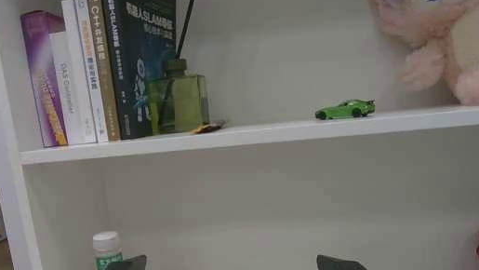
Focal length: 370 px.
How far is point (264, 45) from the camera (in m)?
0.67
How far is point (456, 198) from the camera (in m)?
0.67
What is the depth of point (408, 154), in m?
0.66
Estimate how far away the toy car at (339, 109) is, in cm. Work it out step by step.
Physical size ≈ 8.0 cm
Endpoints: (316, 111), (375, 107)
Apparent size = √((375 - 316)² + (111 - 107)²) = 59 px
Depth = focal length × physical size / apparent size = 370 × 8.0 / 59 = 50.2 cm
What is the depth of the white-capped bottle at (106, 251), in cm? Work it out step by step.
Physical size ≈ 4.0 cm
Endpoints: (94, 253), (121, 249)
Apparent size = √((121 - 94)² + (253 - 249)²) = 27 px
Depth = focal length × physical size / apparent size = 370 × 4.0 / 27 = 54.8 cm
